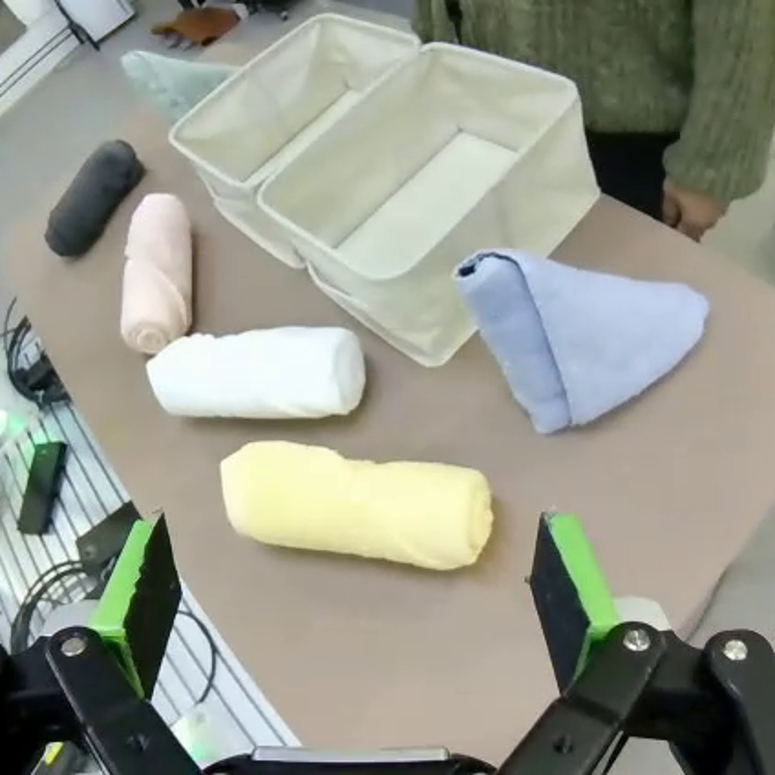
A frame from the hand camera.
### On screen, is the blue cone positioned down or up compared with the yellow roll?
[A] down
[B] up
[B]

### Horizontal direction for moving the yellow roll to the blue cone? (left/right)
[A] right
[B] left
[A]

### Is the 5 centimeters finger gap too small to fit the yellow roll?
[A] No
[B] Yes
[B]

